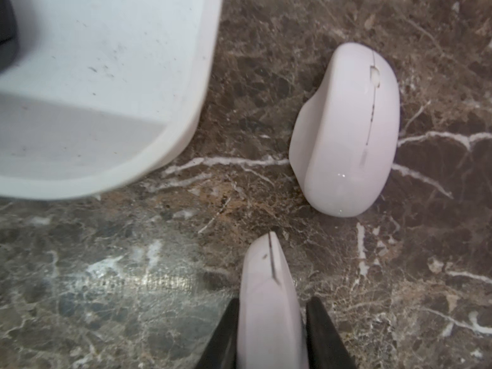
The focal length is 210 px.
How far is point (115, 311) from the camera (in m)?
0.134
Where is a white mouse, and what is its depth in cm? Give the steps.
Position in the image: (343, 142)
Endpoints: (324, 213), (369, 48)
Size in pixels = sqrt((369 - 324)^2 + (213 - 48)^2) = 171 px
Real size ≈ 10.8 cm
Depth = focal length * real size / size in pixels = 210 * 10.8 / 171 = 13.3 cm
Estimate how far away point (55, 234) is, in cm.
12.6
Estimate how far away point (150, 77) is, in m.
0.131
